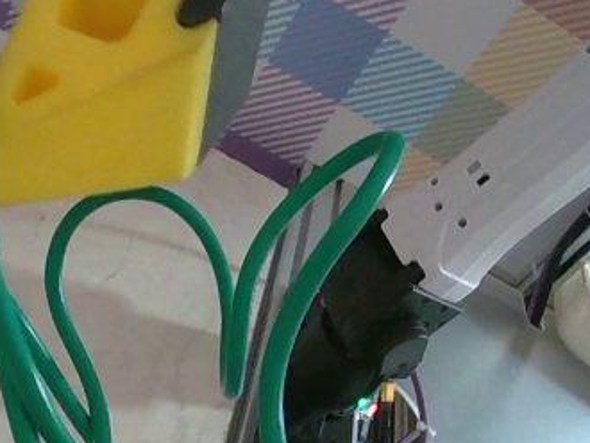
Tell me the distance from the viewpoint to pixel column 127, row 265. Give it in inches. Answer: Looks like 20.6in.
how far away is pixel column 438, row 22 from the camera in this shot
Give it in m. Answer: Close to 0.693m.
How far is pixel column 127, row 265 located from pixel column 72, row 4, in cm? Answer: Estimated: 44.4cm.
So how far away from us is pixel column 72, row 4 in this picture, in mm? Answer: Maybe 94mm.
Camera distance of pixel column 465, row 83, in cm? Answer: The camera is 72.3cm from pixel column 465, row 83.
